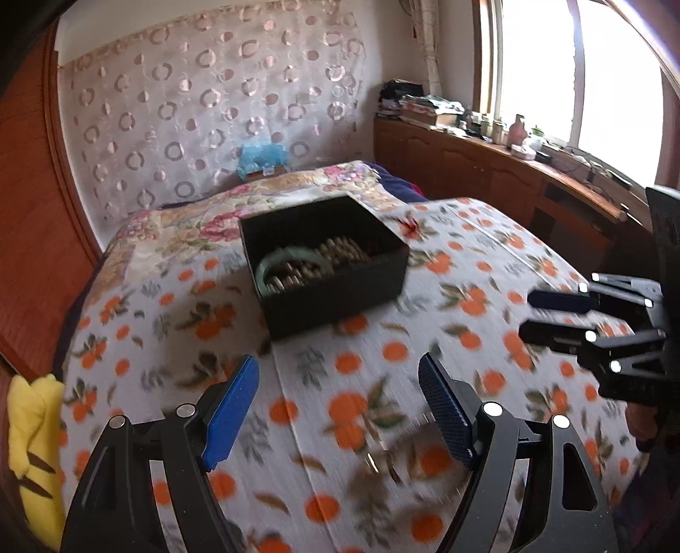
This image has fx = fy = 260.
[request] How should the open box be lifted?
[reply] Grip it by a side wall and keep it level so the contents don't spill out.
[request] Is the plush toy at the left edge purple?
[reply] No, it's yellow.
[request] What depth does the camera see the black open box located at (x=335, y=289) at?
[reply] 7.8 in.
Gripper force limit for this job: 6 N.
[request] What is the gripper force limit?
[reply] 6 N
[request] How far is the floral quilt located at (x=255, y=204) from where the picture was taken?
[reply] 43.4 in.
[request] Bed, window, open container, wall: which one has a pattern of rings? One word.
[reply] Wall
[request] What's the as-the-crow-flies distance from the black open box located at (x=335, y=289) to the point at (x=467, y=88)?
[reply] 83.0 in.
